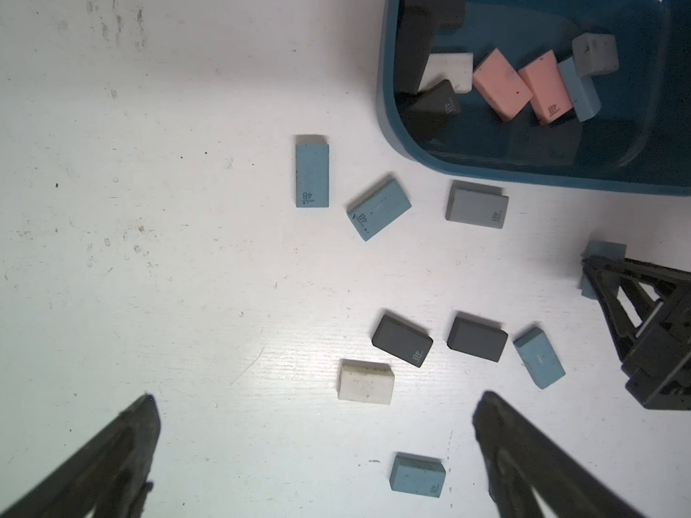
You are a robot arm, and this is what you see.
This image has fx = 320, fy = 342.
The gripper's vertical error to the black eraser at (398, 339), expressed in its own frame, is 103 millimeters down.
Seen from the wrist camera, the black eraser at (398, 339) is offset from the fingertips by 64 millimeters right.
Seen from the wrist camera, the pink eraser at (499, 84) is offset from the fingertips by 134 millimeters right.
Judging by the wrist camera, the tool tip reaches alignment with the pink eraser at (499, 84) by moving up.
